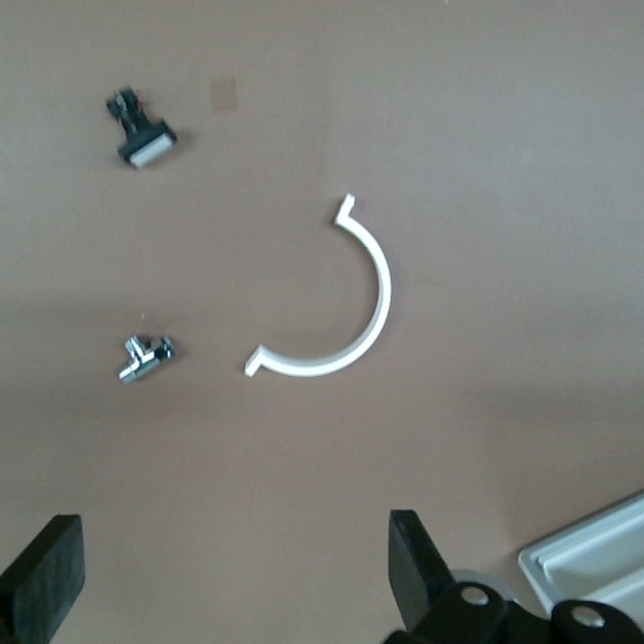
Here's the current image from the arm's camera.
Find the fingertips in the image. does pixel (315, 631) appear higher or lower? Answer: lower
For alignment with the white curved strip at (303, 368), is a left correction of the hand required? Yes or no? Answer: no
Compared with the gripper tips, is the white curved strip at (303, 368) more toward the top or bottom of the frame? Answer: top
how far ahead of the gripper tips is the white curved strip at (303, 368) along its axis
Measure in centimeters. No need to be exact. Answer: 35
